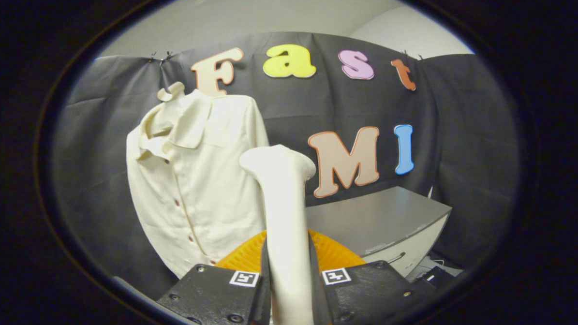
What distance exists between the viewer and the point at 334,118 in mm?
622

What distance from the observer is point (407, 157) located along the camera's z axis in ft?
2.27

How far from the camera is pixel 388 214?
393 millimetres

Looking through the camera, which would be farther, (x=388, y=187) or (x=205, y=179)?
(x=388, y=187)

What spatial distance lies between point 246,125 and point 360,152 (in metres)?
0.55

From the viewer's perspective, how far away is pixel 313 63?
57.3 centimetres

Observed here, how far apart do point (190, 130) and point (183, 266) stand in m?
0.41

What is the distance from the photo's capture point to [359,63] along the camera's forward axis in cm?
59.3

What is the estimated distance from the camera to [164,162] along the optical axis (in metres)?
0.25

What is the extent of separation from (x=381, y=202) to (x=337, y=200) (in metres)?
0.24

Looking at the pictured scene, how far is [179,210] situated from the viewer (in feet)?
0.86

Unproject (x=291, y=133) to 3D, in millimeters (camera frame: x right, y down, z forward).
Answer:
(9, -132, 612)

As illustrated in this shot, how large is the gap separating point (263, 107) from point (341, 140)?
0.35m

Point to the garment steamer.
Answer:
(280, 204)

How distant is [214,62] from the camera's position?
1.697ft

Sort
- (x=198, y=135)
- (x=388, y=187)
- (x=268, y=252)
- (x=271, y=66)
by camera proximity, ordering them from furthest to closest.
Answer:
(x=388, y=187) > (x=271, y=66) > (x=198, y=135) > (x=268, y=252)

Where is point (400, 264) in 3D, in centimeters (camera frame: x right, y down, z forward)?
(33.8, 35.2, 28.6)

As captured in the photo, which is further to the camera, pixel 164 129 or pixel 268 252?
pixel 164 129
